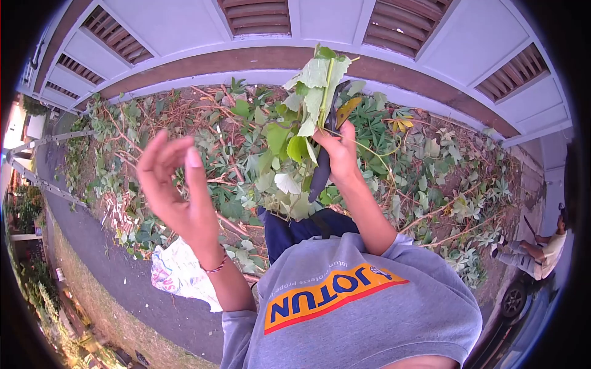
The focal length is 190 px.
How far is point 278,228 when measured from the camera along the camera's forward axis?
2.102 feet

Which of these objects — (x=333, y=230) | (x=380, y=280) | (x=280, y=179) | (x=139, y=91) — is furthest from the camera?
(x=139, y=91)

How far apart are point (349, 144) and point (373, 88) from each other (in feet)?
4.249

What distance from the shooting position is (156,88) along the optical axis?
1.350m

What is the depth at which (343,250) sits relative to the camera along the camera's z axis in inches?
12.59

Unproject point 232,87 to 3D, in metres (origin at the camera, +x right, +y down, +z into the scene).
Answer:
(-0.490, -0.826, 1.382)

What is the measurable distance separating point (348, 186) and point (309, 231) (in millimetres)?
270

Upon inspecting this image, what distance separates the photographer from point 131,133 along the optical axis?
142.8cm

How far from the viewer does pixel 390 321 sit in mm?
154

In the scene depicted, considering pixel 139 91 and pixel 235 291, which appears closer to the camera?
pixel 235 291

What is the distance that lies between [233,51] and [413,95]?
140.3 centimetres

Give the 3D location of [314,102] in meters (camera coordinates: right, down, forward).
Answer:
(0.030, -0.106, 0.221)

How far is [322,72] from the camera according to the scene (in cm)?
19.5

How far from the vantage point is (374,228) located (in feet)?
1.066

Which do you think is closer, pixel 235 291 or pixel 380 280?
pixel 380 280

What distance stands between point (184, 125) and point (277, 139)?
1592 millimetres

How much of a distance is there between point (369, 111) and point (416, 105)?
1.583 feet

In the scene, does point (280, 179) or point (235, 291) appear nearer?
point (235, 291)

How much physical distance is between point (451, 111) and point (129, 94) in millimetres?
3272

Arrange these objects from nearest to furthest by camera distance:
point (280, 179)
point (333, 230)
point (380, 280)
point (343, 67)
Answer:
point (343, 67) → point (380, 280) → point (280, 179) → point (333, 230)

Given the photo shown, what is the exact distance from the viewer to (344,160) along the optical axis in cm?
25.5

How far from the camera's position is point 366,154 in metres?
1.266

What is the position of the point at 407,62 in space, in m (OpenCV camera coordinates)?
(0.732, -0.777, 0.827)
